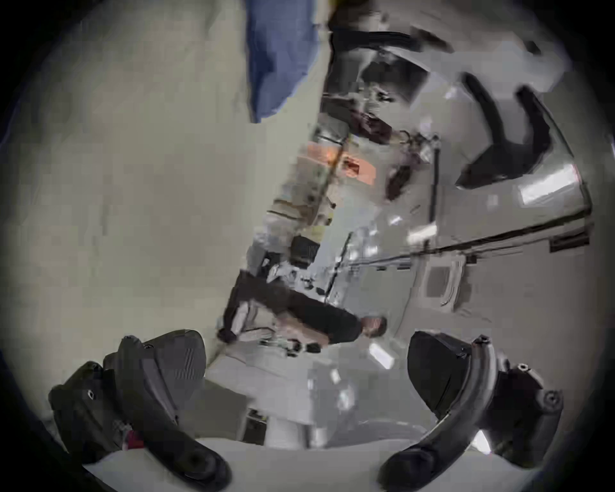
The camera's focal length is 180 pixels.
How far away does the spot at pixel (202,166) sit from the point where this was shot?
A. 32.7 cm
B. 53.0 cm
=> A.
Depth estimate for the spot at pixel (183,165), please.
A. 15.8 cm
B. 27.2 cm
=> B.
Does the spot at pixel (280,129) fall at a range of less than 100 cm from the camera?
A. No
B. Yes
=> B.
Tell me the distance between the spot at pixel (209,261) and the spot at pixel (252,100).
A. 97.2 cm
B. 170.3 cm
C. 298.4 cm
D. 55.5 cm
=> D.
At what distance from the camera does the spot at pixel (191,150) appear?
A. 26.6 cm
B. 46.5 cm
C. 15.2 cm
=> A.
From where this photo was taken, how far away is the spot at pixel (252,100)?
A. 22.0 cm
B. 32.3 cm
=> B.
